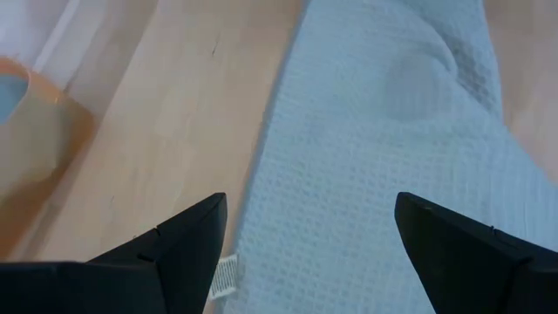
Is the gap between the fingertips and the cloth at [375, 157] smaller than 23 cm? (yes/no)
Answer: yes
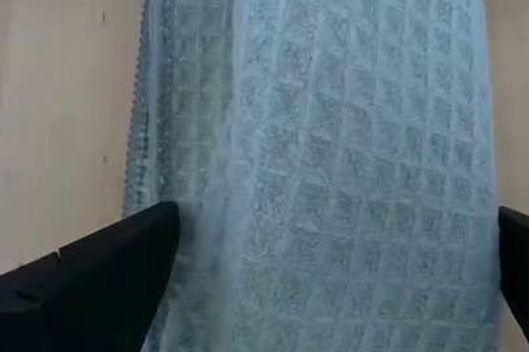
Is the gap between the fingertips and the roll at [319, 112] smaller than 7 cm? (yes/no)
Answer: yes
